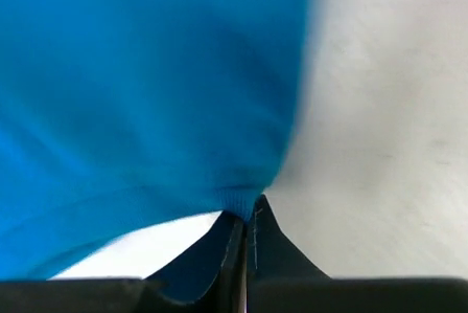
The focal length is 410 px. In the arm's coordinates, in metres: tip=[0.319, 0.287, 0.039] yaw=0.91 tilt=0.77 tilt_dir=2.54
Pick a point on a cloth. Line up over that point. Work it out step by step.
Cloth: pixel (115, 41)
Spot straight below the gripper: (255, 195)
Error right in the picture ≈ -0.053 m
Error up in the picture ≈ 0.061 m
Picture right, in the arm's axes = (cos(yaw), sin(yaw)) = (cos(0.91), sin(0.91)) = (0.614, 0.790)
Picture up, in the arm's axes = (-sin(yaw), cos(yaw)) = (-0.790, 0.614)
Move = error right × picture right + error up × picture up = -0.053 × (0.614, 0.790) + 0.061 × (-0.790, 0.614) = (-0.081, -0.004) m
Goal = tip + move = (0.319, 0.287) + (-0.081, -0.004) = (0.238, 0.283) m
Distance to move = √((-0.081)² + (-0.004)²) = 0.081 m
Lined up already (within 0.02 m)? 0.081 ≥ 0.02, so no
